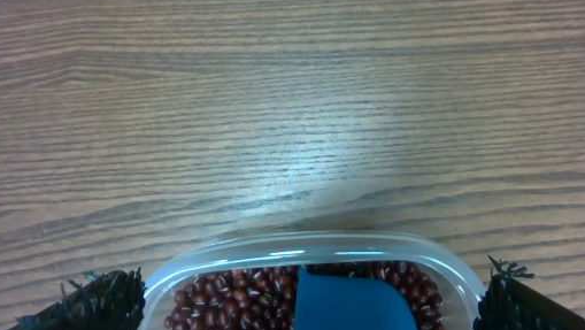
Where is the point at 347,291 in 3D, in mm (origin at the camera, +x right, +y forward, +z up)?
(24, 160, -54)

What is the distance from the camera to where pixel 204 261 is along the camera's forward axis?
0.510 ft

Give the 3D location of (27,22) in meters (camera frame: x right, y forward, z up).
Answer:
(-0.177, 0.257, 0.096)

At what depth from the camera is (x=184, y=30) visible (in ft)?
0.81

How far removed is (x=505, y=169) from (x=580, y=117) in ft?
0.19

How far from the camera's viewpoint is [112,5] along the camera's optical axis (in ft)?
0.83

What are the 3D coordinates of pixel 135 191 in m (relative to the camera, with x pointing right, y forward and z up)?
(-0.097, 0.238, -0.016)

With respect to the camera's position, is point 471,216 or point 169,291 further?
point 471,216

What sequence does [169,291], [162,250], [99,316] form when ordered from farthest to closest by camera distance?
[162,250] → [169,291] → [99,316]

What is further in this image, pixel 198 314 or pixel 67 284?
pixel 67 284

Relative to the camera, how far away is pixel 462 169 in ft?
0.72

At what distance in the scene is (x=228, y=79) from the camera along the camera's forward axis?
239 millimetres

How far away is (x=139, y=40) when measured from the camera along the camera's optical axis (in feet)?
0.81

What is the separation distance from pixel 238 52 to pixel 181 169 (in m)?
0.08

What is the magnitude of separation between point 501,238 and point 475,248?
0.02 m

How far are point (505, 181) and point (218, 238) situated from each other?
0.18m

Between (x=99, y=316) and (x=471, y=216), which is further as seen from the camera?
(x=471, y=216)

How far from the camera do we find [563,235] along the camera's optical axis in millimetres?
210

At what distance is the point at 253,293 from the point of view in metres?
0.19

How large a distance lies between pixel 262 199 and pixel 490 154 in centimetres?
14.1

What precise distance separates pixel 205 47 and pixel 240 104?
45mm

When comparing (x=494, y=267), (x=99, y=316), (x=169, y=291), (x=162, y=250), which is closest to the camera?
(x=99, y=316)

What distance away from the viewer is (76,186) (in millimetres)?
242
